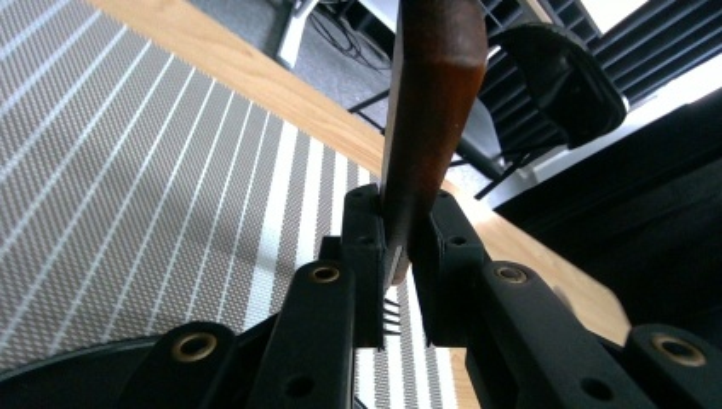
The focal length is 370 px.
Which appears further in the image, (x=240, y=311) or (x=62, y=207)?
(x=240, y=311)

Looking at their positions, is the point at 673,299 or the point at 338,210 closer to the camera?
the point at 338,210

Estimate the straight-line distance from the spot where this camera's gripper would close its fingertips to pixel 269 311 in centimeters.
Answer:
9.4

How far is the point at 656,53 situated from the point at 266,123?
8.164ft

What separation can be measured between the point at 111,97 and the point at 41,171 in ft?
0.170

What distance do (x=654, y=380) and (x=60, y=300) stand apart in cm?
16.4

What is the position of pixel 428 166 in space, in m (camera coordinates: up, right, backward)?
(0.007, 0.013, -0.071)

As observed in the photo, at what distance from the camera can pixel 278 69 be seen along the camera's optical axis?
0.927 feet

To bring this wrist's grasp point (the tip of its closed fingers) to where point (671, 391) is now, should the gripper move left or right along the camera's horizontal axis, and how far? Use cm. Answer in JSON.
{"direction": "right", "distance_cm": 3.3}

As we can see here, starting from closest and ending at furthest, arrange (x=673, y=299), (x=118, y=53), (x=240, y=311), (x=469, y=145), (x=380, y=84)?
(x=240, y=311)
(x=118, y=53)
(x=469, y=145)
(x=673, y=299)
(x=380, y=84)

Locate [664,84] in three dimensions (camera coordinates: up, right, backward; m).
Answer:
(0.691, 1.743, -2.104)

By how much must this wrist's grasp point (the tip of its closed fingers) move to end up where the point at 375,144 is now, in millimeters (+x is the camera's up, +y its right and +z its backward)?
(60, 3, -209)

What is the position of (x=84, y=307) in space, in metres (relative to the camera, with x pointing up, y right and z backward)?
(-0.036, -0.098, -0.130)

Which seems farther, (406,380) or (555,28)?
(555,28)

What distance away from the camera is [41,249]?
130 mm

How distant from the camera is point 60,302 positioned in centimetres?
12.6

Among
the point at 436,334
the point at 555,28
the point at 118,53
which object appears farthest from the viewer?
the point at 555,28

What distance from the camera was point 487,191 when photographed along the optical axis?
117.9 cm

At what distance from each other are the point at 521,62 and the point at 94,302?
35.91 inches

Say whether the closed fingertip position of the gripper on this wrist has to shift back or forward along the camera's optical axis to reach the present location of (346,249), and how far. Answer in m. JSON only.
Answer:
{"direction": "back", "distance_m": 0.035}

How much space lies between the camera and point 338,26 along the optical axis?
1.839 m

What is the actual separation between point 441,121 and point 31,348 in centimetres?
14.2

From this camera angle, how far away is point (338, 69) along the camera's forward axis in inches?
63.62

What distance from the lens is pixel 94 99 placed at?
0.558ft

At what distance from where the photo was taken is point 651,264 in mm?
1287

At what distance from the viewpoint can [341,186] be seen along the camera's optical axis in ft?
0.860
